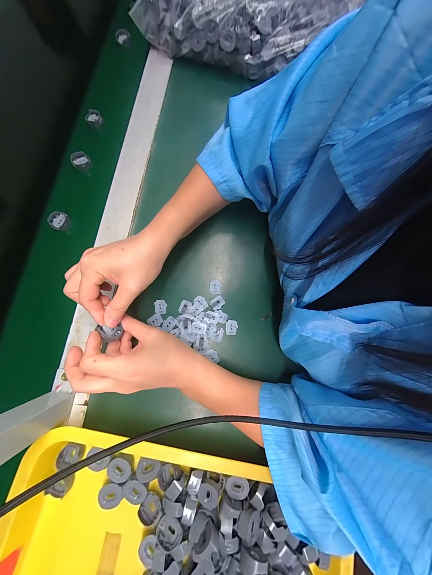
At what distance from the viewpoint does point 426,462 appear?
0.126 metres

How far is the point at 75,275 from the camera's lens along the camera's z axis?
0.207 meters

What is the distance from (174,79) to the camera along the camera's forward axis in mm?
355

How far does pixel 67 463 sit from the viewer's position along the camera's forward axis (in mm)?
234

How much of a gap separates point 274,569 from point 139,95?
0.715 m

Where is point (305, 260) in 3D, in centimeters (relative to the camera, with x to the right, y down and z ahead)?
(9.9, -3.0, 21.3)

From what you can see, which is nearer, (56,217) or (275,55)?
(56,217)

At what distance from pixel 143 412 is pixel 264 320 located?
21.4 cm

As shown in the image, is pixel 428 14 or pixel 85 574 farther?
pixel 85 574

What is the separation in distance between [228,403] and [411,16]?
0.335 m

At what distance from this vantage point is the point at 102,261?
190 millimetres

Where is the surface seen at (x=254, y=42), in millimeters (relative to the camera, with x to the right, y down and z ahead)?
(66, -424, 331)

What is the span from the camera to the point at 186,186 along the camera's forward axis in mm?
243

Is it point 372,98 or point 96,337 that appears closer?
point 372,98

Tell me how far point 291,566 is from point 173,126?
64.5cm

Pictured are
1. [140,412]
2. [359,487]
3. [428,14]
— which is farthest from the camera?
[140,412]

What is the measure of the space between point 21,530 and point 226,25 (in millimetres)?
753

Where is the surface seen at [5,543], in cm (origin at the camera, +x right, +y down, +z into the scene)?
(-21.5, 26.3, 19.6)

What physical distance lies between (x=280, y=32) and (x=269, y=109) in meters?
0.280

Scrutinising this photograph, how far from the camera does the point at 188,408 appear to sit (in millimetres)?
265

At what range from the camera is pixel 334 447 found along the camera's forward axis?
172 millimetres

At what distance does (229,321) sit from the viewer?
0.286 meters

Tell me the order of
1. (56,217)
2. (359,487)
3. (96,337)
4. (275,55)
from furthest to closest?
(275,55)
(56,217)
(96,337)
(359,487)
